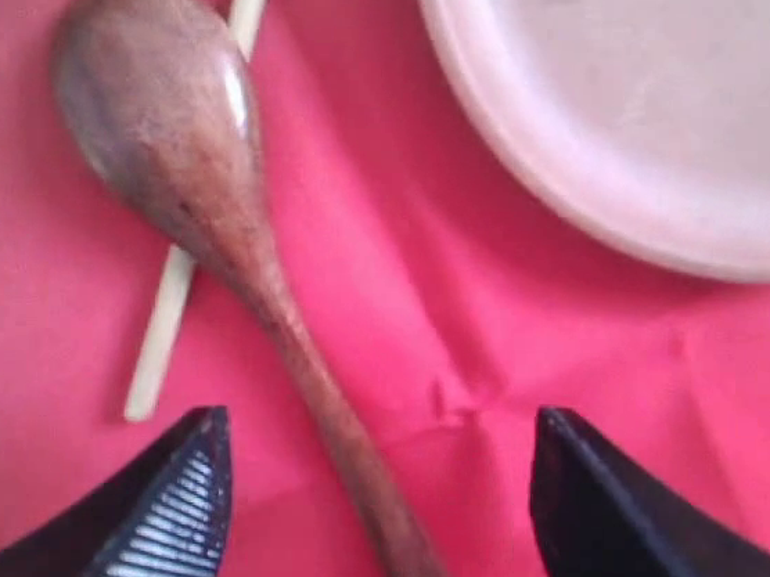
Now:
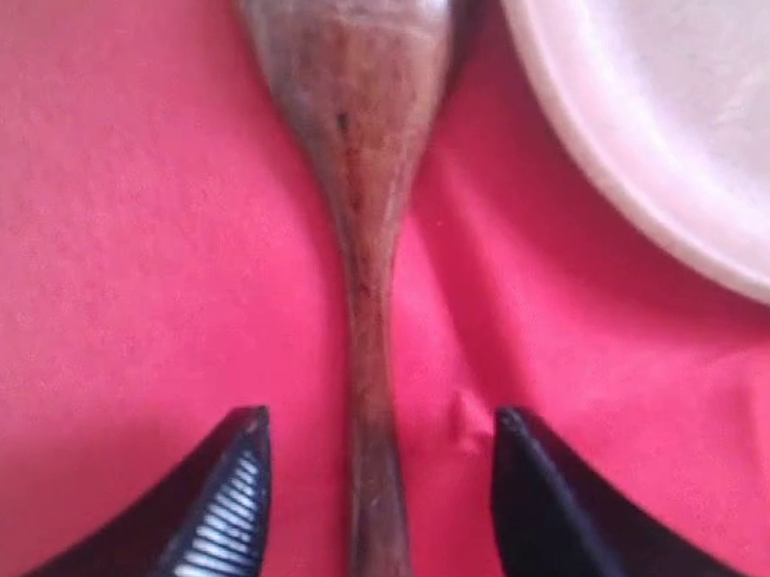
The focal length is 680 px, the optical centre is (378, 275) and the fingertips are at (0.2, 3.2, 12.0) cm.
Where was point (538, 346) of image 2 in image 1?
[495, 326]
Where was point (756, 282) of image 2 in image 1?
[666, 254]
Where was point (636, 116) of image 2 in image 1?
[550, 124]
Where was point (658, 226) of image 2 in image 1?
[578, 214]
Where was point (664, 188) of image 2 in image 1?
[581, 183]
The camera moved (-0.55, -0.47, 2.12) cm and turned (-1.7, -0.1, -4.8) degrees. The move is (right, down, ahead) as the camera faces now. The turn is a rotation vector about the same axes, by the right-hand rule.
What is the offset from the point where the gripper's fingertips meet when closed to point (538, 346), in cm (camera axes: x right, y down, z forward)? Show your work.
Match in image 1: (495, 326)
Lens distortion: small
With the camera's turn undone = (495, 326) rotated by (1.7, 0.1, 4.8) degrees = (492, 315)
Disparity in x = 492 - 538 = -46 px
Pixels from centre = 492 - 378 = 114 px
Depth = (focal length · move right - pixels from centre · move ahead) / disparity = (680 · (-0.55) - 114 · 2.12) / (-46) = (-374 - 241.68) / (-46) = -615.68 / (-46) = 13.4 cm
Right of the camera = (x - centre x) · depth / focal length = (538 - 378) · 13.4 / 680 = 3.2 cm
Down from the camera = (y - centre y) · depth / focal length = (346 - 275) · 13.4 / 680 = 1.4 cm
From the fingertips = (right, down, depth) - fingertips = (3.2, 1.4, 13.4) - (0.2, 3.2, 12.0) = (3.0, -1.8, 1.4) cm
Would the fingertips close on that exact spot? no
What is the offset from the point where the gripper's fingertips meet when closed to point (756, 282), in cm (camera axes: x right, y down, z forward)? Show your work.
Match in image 1: (666, 254)
Lens distortion: small
With the camera's turn undone = (666, 254) rotated by (1.7, 0.1, 4.8) degrees = (669, 258)
Disparity in x = 669 - 756 = -87 px
Pixels from centre = 669 - 378 = 291 px
Depth = (focal length · move right - pixels from centre · move ahead) / disparity = (680 · (-0.55) - 291 · 2.12) / (-87) = (-374 - 616.92) / (-87) = -990.92 / (-87) = 11.4 cm
Right of the camera = (x - centre x) · depth / focal length = (756 - 378) · 11.4 / 680 = 6.3 cm
Down from the camera = (y - centre y) · depth / focal length = (282 - 275) · 11.4 / 680 = 0.1 cm
From the fingertips = (right, down, depth) - fingertips = (6.3, 0.1, 11.4) - (0.2, 3.2, 12.0) = (6.1, -3.1, -0.6) cm
Would the fingertips close on that exact spot? no
